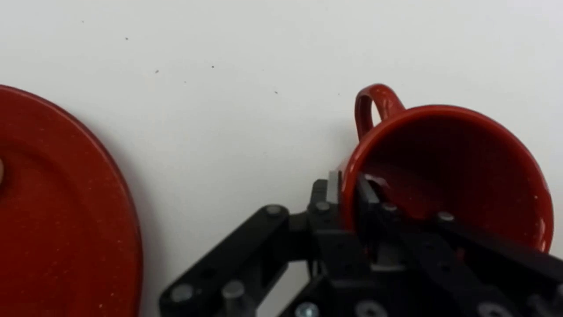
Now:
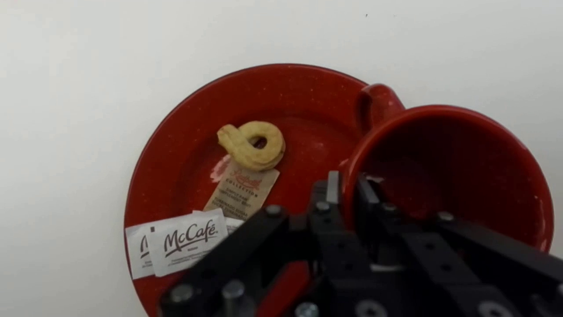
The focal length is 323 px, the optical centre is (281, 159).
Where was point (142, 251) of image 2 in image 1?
out of view
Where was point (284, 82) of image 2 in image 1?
[18, 114]
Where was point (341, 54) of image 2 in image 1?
[114, 105]
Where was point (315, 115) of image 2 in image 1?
[43, 162]
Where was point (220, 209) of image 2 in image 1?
out of view
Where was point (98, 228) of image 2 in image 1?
out of view
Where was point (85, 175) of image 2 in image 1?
out of view
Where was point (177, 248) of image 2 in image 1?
out of view
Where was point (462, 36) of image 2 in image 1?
[248, 128]
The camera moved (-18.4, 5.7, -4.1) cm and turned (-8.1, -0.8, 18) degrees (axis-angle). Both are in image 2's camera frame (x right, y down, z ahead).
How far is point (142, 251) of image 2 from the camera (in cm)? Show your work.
Match in image 1: out of view, so can't triangulate
Estimated depth: about 26.6 cm
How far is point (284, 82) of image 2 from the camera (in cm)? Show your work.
Match in image 1: (18, 114)
Lens distortion: small
Without the rotation = (18, 114) rotated by (8.1, 0.8, -18) degrees = (14, 152)
Parallax in x = 14 - 284 = -270 px
Pixels from centre = 14 - 281 = -267 px
Depth = (focal length * move right - pixels from centre * move ahead) / parallax = (323 * (-18.4) - (-267) * (-4.1)) / (-270) = (-5943.2 - 1094.7) / (-270) = -7037.9 / (-270) = 26.1 cm
